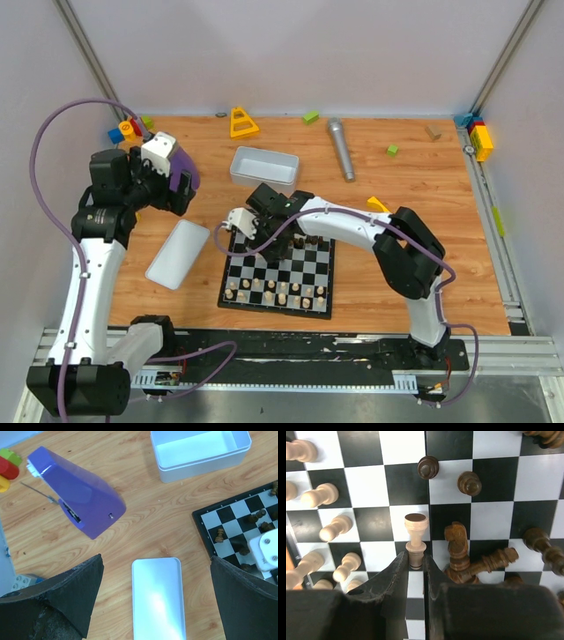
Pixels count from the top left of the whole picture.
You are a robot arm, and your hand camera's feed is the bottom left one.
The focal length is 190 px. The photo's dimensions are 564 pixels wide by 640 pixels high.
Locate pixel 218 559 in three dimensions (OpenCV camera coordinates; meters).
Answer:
(0.057, 0.017, 0.130)

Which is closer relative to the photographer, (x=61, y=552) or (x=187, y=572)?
(x=187, y=572)

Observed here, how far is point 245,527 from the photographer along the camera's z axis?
1.170 feet

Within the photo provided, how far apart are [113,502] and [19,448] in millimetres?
335

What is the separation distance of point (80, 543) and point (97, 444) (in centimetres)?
24.8

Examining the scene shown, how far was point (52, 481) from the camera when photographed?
0.863 ft

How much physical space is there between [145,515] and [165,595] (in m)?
0.18

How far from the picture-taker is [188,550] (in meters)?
0.39

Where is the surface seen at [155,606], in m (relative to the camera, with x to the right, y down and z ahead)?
(0.033, 0.142, 0.374)

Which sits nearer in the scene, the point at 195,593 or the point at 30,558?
the point at 195,593

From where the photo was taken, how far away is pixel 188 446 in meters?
0.43

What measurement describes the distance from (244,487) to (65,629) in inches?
16.76

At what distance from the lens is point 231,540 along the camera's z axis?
357mm

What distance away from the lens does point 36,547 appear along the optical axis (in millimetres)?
451

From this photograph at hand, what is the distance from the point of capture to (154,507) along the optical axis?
0.42 m

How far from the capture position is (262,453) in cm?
39.6

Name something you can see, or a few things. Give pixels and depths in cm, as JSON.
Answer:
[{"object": "white lid", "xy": [157, 622], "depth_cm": 36.6}]

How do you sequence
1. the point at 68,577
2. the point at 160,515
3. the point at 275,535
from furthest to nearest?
1. the point at 160,515
2. the point at 275,535
3. the point at 68,577
